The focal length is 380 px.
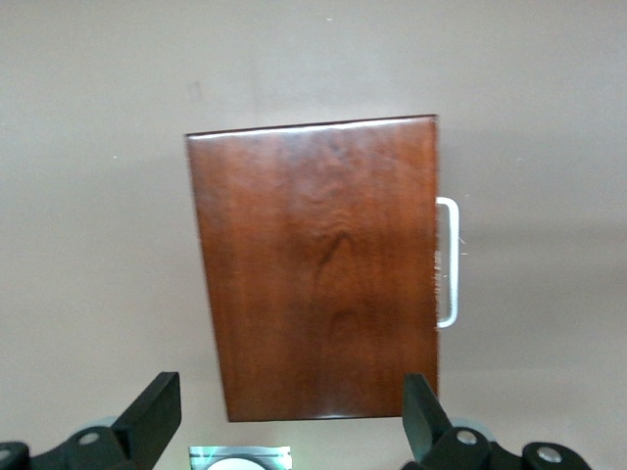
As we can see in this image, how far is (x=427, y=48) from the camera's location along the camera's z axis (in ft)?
1.806

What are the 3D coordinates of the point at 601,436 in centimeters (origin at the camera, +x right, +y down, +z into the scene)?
(50.9, 35.3, 67.6)

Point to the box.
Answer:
[324, 265]

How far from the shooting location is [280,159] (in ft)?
1.281

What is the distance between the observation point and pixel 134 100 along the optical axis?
1.921ft

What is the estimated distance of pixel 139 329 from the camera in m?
0.673

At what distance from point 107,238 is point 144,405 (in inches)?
23.48

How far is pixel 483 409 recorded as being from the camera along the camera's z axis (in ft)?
2.219

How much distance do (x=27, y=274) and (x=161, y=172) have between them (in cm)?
31.0

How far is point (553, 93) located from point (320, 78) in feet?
1.127

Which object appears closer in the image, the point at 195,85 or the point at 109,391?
the point at 195,85

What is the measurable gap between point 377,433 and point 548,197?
0.505 m

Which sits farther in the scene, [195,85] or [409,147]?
[195,85]

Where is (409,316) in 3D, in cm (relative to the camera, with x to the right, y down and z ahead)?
(10.3, 8.6, 42.3)

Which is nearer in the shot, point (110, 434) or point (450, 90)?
point (110, 434)

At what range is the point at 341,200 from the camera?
39.7 centimetres

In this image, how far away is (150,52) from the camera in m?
0.569

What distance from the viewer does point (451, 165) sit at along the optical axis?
58.6 centimetres
